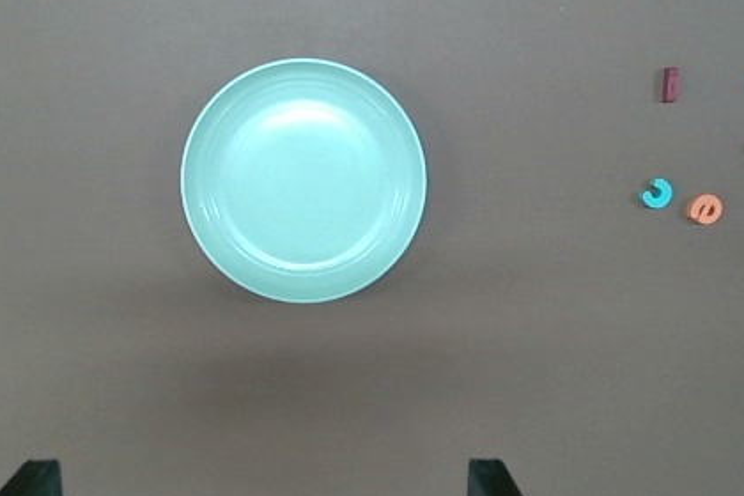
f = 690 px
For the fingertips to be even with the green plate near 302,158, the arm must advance 41.3 centimetres.
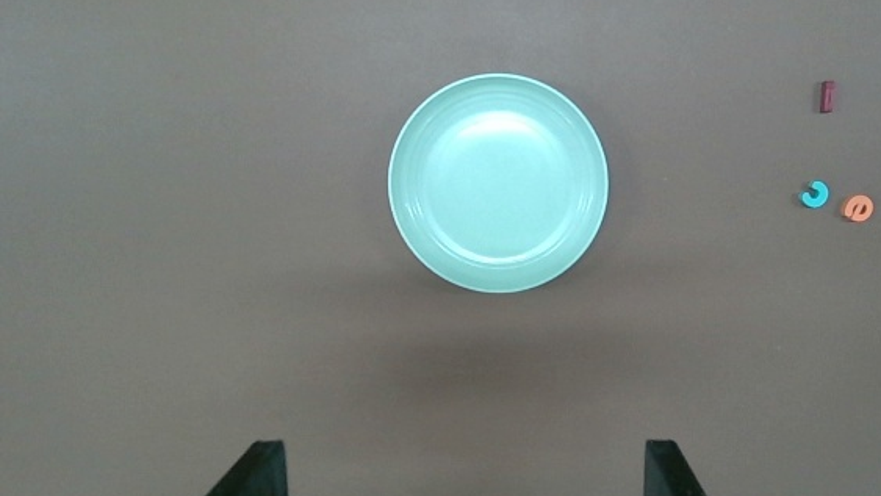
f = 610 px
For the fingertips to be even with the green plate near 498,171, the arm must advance 40.6 centimetres.
